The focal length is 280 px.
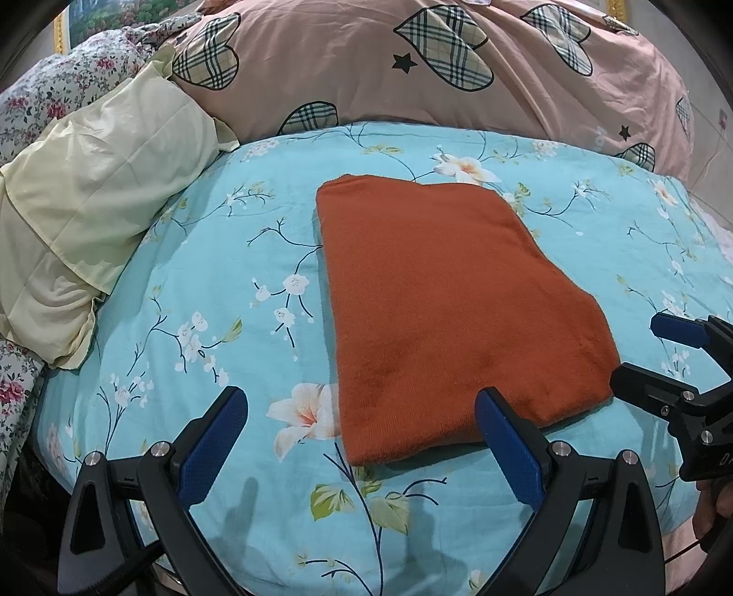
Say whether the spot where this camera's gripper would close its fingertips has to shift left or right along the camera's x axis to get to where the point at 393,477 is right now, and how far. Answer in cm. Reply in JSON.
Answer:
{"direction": "right", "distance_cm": 2.1}

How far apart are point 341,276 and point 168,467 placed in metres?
0.189

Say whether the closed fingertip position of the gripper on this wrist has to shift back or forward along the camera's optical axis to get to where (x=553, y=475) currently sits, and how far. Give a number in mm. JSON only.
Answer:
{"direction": "back", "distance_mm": 75}

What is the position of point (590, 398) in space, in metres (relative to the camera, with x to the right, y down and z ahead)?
(0.177, 0.070, 0.156)

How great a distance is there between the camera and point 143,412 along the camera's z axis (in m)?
0.193

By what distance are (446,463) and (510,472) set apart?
101 millimetres

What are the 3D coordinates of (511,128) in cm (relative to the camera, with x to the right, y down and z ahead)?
(31.0, -36.8, 43.6)

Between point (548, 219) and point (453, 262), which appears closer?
point (453, 262)

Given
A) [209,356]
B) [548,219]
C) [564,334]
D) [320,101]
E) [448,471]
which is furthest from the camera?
[320,101]

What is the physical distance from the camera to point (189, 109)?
0.399 meters

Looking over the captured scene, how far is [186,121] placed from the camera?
0.391 m

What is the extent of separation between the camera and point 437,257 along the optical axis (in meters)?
0.239

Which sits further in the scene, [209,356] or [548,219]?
[548,219]

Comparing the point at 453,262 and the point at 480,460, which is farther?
the point at 453,262

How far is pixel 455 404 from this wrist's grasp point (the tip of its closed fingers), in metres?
0.069

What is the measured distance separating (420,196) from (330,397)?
24.8cm

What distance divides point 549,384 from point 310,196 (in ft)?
1.175

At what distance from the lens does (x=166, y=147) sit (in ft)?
1.159

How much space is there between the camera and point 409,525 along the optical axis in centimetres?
13.8

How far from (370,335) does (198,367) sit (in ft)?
0.533

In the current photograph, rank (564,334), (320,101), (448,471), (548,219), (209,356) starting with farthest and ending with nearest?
(320,101) → (548,219) → (209,356) → (564,334) → (448,471)

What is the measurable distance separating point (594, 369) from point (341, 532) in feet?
0.726

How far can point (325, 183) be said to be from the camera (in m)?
0.349

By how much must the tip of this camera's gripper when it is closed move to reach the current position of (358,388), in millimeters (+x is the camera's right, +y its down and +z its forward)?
(-1, 16, 43)

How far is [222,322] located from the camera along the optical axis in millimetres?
256

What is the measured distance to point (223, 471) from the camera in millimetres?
163

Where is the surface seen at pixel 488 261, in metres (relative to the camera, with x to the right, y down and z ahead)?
(0.115, -0.042, 0.237)
